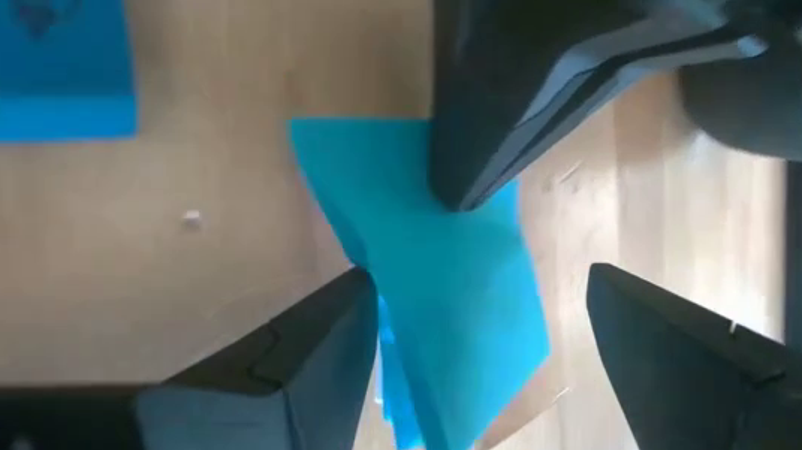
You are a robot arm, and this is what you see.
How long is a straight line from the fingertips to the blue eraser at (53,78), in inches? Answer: It measures 3.4 in.
